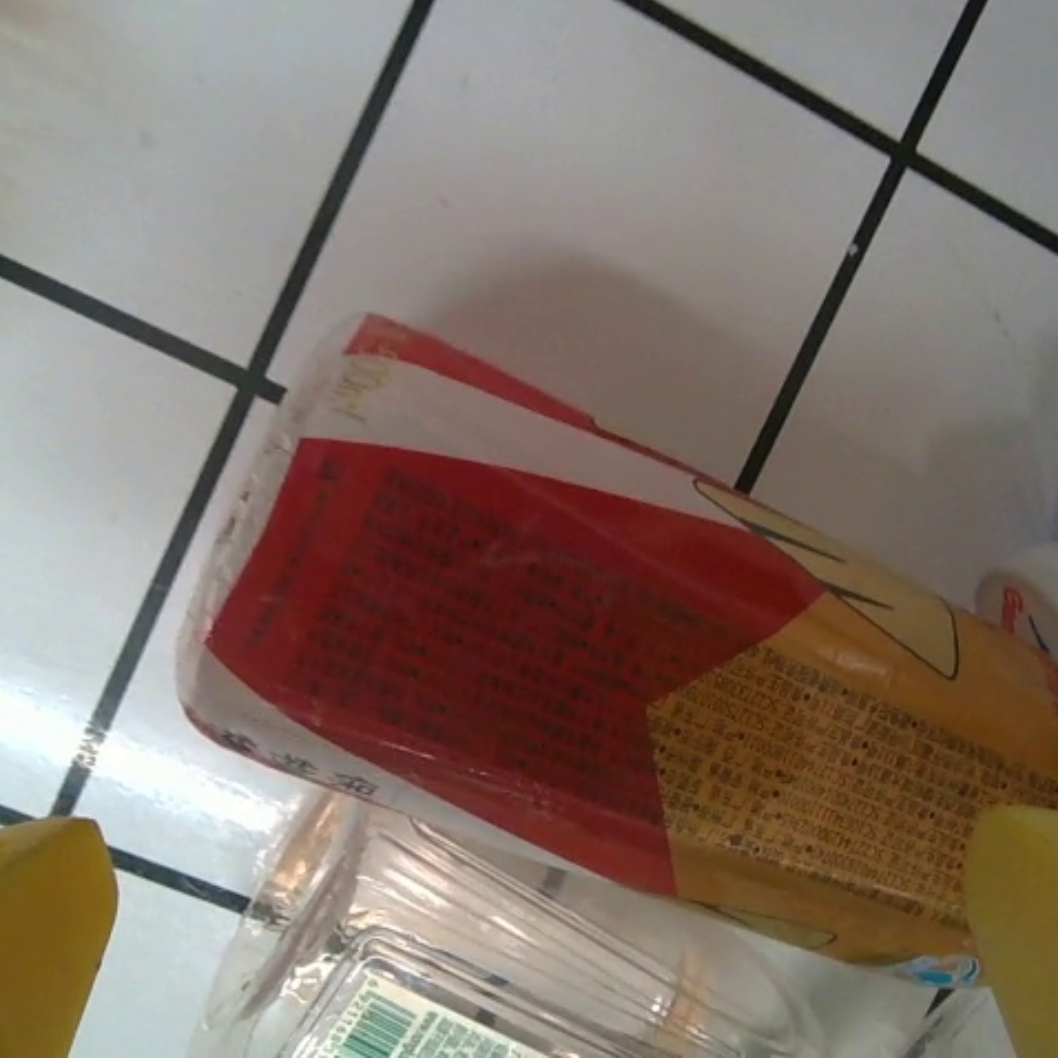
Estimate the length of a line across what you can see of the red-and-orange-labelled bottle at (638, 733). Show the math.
Real span: about 5.8 cm
Endpoints: (577, 863), (749, 502)
Span in the image = sqrt((749 - 577)^2 + (863 - 502)^2) = 400 px
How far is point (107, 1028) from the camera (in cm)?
18.0
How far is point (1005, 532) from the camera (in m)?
0.192
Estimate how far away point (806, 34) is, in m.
0.174
